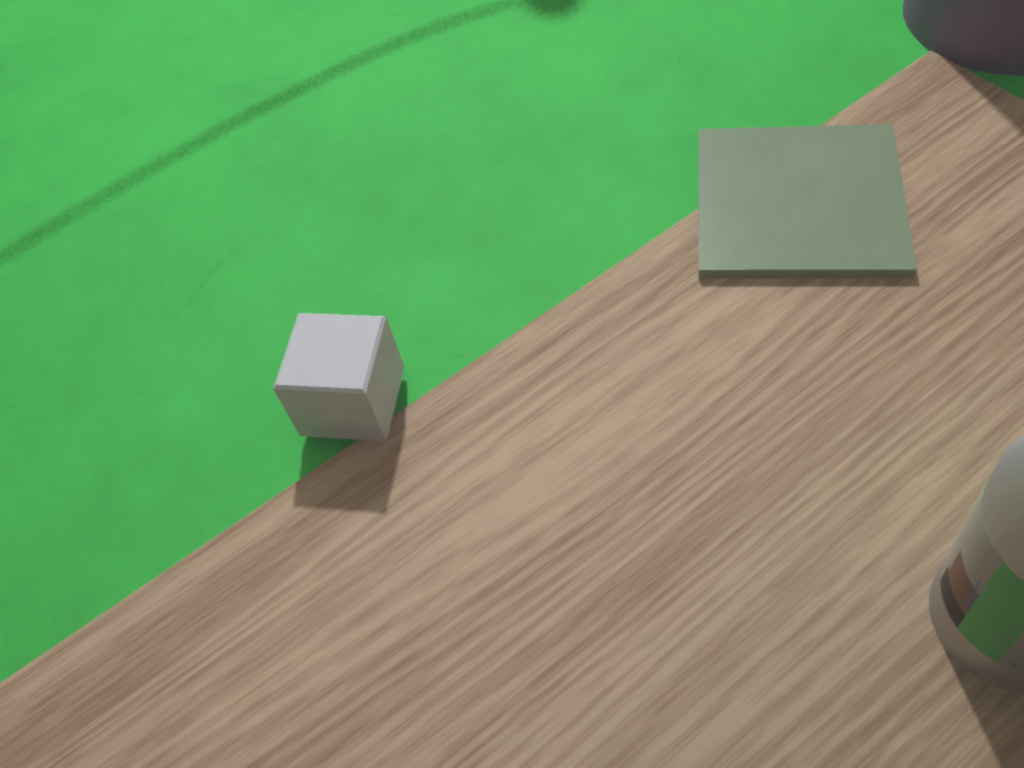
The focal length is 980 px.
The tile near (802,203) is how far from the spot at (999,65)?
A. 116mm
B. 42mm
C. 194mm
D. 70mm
A
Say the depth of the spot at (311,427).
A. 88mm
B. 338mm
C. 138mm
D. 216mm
B
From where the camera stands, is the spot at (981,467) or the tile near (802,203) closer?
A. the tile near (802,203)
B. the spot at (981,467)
B
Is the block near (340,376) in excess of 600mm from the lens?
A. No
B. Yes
A
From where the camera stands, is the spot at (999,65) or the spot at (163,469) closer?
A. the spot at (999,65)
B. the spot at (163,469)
B
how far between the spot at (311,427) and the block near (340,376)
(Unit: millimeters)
29mm
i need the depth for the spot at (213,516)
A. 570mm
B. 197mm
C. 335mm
C
